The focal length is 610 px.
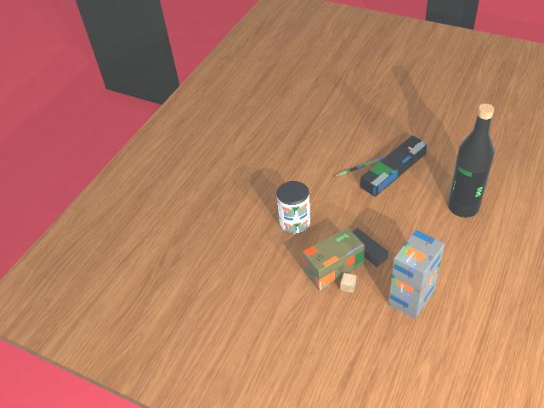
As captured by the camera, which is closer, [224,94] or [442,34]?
[224,94]

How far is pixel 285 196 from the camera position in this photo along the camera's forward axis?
54.62 inches

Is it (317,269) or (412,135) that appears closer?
(317,269)

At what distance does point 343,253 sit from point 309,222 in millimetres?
173

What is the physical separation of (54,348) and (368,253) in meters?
0.701

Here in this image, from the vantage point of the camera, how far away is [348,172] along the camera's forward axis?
157.1 cm

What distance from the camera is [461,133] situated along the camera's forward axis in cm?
163.9

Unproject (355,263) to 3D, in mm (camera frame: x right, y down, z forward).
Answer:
(185, 133, 1356)

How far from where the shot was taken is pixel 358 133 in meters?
1.672

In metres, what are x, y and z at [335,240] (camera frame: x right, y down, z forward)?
(0.138, 0.081, 1.338)

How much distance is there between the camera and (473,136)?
1.295 m

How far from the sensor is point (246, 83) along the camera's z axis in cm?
185.5

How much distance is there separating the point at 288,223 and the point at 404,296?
1.070 ft

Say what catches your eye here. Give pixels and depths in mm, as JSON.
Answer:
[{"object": "bottle", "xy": [473, 167], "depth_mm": 1325}, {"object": "box", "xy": [333, 257], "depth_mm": 1308}, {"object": "block", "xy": [371, 248], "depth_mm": 1377}]

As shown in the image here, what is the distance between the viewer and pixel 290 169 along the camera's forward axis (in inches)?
62.94

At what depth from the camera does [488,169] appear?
1340 millimetres

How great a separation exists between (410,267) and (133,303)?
609 millimetres

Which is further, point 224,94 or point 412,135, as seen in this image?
point 224,94
